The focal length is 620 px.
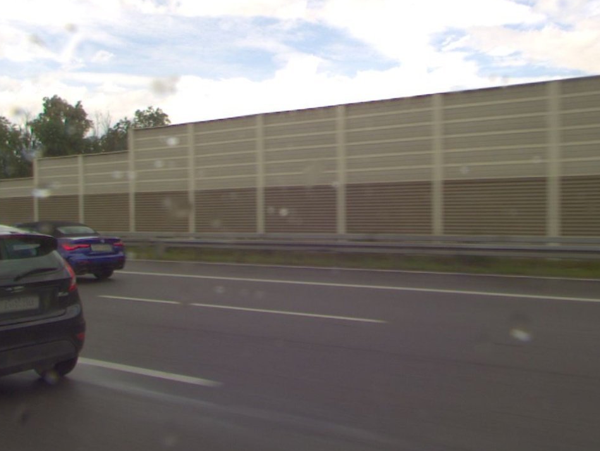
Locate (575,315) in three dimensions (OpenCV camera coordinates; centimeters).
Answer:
(414, 129, 926)

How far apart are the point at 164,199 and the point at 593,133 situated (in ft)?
62.2

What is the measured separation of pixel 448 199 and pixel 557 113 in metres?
4.52

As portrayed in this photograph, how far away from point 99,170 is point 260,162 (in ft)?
35.2

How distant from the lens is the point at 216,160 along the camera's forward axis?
92.5ft

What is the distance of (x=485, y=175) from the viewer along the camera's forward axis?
2139cm

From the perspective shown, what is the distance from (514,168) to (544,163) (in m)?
0.99

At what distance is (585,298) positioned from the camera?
11056 millimetres

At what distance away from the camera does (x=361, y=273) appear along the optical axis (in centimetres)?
1660

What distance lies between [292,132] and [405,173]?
17.7 feet

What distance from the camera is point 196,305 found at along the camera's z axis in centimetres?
1050

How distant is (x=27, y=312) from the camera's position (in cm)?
390

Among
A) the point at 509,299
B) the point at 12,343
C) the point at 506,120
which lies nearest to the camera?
the point at 12,343

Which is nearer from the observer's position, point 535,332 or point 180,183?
point 535,332

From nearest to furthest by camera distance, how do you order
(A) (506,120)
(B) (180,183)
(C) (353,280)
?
(C) (353,280), (A) (506,120), (B) (180,183)

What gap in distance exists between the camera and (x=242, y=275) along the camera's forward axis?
52.1 feet

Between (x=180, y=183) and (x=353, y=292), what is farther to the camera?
(x=180, y=183)

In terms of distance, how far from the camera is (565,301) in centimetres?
1064

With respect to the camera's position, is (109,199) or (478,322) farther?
(109,199)

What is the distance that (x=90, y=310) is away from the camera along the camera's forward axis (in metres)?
4.04

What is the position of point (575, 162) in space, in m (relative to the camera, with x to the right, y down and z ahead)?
(8.87, -1.95, 19.72)

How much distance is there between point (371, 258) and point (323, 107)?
6.46 meters

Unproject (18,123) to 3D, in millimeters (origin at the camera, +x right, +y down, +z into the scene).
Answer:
(-33366, -11675, 74287)
